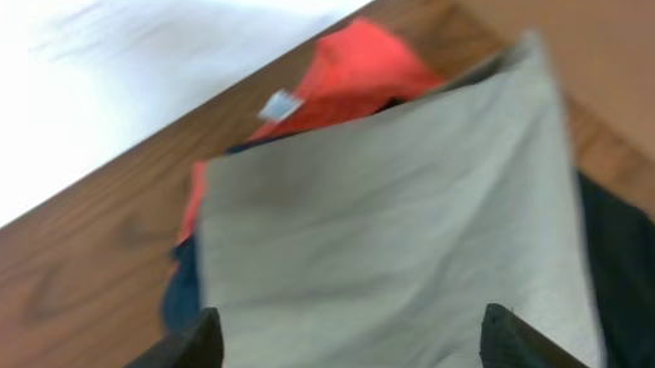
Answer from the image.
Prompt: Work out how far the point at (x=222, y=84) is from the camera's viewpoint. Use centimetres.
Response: 45.5cm

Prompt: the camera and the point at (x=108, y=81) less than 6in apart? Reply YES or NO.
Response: NO

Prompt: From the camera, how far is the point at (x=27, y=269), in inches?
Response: 15.1in

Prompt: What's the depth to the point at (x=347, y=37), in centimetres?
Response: 46.9cm

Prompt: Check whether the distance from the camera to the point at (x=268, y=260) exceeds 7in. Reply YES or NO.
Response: YES

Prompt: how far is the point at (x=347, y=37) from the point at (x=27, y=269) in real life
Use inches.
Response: 15.4in

